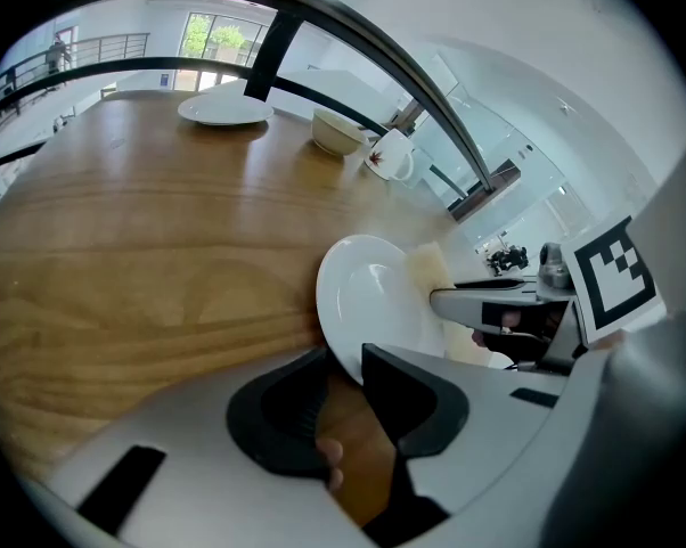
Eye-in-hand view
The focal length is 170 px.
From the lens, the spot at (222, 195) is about 12.0 centimeters away.
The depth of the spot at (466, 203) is 111.6 centimeters.
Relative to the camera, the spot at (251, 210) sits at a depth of 13.0 centimeters.
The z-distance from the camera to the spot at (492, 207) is 246.2 centimeters.
